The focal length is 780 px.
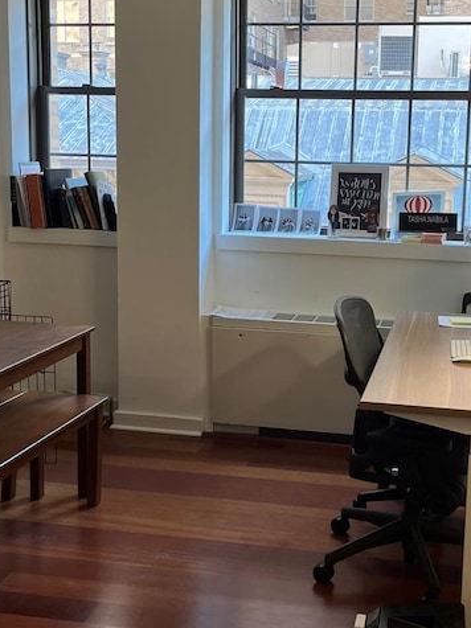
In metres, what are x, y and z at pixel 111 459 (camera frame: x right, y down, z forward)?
(-0.60, 0.71, 3.94)

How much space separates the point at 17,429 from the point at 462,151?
2.54 meters

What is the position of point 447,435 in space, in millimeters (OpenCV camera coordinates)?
(772, 441, 2821)

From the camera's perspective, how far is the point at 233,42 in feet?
13.7

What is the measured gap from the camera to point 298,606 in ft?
8.79

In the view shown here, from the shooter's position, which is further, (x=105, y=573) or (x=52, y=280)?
(x=52, y=280)

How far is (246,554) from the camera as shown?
9.88 feet

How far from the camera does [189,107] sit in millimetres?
3935

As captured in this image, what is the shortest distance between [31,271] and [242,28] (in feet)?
5.92

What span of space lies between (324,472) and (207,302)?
43.8 inches

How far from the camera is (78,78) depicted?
4.44 m

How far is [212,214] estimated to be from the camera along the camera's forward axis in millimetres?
4233

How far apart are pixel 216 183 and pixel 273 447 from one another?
1432mm

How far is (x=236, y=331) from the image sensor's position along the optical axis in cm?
413

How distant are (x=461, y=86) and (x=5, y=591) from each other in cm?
307

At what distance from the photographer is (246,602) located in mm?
2709

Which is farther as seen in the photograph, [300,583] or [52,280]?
[52,280]

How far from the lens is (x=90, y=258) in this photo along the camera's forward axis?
14.6ft

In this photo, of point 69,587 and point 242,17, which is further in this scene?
point 242,17

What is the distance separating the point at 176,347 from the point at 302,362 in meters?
0.67

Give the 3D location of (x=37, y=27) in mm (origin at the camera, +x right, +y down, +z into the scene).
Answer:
(-1112, -1621, 4417)
